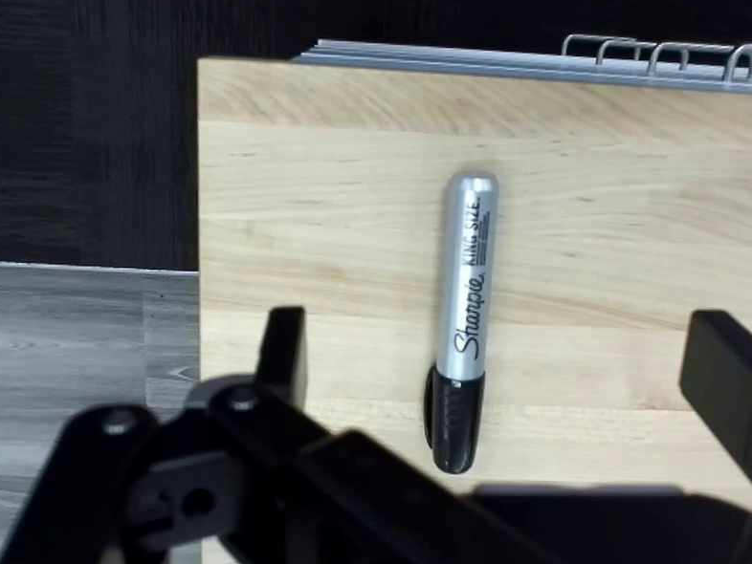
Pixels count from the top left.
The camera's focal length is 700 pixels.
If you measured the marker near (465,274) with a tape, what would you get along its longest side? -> Somewhere around 13.7 cm.
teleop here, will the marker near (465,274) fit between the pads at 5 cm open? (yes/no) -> Yes.
